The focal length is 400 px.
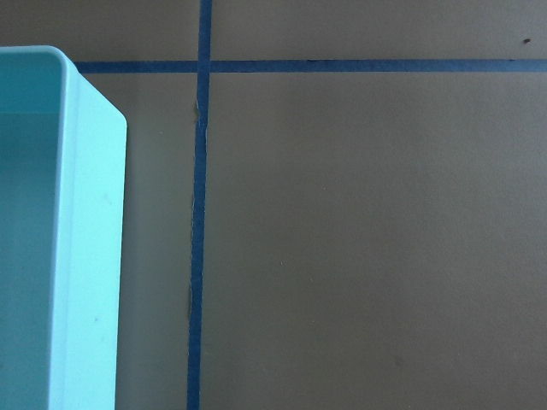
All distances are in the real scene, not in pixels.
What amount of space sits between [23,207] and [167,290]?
0.458 ft

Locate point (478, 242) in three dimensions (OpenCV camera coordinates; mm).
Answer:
(159, 30, 309)

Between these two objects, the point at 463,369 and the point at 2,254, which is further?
the point at 2,254

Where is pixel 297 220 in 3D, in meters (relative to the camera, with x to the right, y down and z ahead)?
(0.019, 0.014, 0.318)

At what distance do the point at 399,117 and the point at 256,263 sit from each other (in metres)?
0.164

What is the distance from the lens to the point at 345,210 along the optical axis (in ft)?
1.037

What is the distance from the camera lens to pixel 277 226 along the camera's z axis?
318mm

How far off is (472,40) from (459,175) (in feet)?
0.362

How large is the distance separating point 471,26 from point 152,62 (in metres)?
0.263

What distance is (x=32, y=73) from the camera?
250 mm

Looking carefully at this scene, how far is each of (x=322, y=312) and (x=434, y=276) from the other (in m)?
0.092

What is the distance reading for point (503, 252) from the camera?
30.8 cm

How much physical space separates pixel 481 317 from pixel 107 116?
0.319 metres

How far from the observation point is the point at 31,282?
32.2 cm

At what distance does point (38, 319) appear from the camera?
320 mm

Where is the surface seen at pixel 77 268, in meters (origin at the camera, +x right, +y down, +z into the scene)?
(-0.120, 0.040, 0.241)

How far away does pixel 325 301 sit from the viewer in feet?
1.027

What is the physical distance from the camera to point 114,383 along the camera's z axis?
313 millimetres

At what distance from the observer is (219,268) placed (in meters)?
0.319
